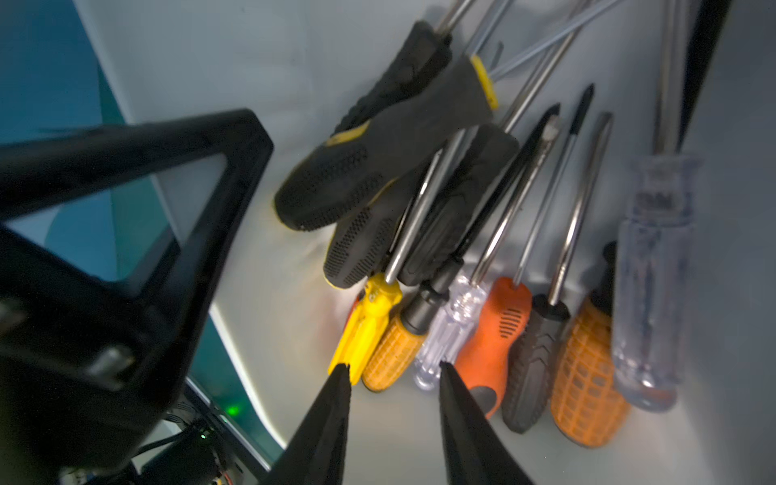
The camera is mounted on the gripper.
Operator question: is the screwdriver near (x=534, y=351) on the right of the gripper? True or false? true
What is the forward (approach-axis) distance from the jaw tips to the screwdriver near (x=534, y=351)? 2.4 cm more.
